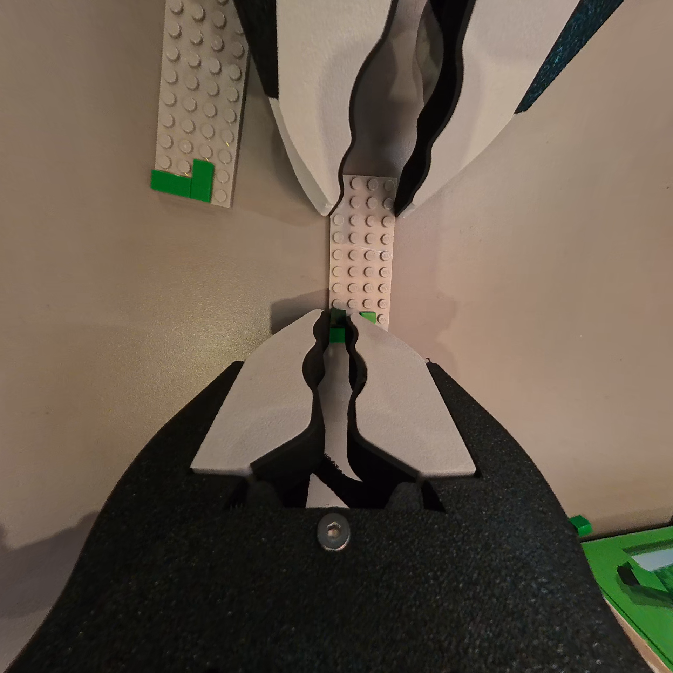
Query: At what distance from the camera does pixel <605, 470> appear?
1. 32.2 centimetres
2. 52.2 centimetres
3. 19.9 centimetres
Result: 3
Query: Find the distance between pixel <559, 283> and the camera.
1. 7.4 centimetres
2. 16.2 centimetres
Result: 2
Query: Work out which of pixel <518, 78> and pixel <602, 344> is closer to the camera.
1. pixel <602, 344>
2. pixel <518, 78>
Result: 2
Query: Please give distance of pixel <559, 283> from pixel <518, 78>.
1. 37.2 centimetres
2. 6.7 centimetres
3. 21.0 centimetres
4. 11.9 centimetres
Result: 4
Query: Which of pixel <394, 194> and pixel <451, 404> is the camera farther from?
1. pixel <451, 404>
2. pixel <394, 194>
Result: 2
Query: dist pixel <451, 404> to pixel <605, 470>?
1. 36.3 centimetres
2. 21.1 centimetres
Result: 2
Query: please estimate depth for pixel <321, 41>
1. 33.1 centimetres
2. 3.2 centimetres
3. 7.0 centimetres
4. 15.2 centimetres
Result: 3
